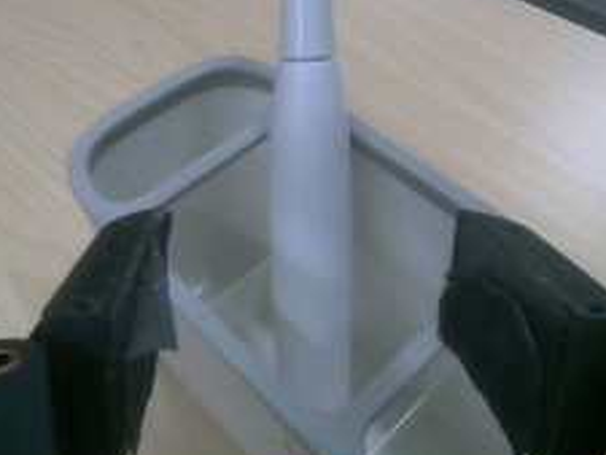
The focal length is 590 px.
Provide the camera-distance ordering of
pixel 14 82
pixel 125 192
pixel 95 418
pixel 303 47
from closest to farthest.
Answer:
1. pixel 95 418
2. pixel 303 47
3. pixel 125 192
4. pixel 14 82

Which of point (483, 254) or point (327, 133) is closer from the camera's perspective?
point (483, 254)

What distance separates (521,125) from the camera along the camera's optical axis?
0.33m

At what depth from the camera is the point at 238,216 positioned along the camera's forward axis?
19.2cm

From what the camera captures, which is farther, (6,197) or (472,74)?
(472,74)

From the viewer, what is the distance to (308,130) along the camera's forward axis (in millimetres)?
158

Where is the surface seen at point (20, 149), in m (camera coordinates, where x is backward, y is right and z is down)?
(-0.313, -0.158, -0.044)

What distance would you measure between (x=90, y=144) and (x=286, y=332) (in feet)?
0.26

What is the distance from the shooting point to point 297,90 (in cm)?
15.4

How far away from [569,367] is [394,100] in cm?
28.4

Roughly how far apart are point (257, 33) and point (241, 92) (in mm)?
200

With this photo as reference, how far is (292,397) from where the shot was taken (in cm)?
12.5

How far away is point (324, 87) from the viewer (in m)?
0.15

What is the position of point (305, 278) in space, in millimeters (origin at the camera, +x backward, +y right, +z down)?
(-170, 0, 15)

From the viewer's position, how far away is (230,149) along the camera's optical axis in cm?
16.7

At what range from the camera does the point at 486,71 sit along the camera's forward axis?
0.36m

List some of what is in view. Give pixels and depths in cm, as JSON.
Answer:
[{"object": "toothbrush", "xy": [311, 200], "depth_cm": 16.4}, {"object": "holder", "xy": [130, 133], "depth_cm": 17.7}]
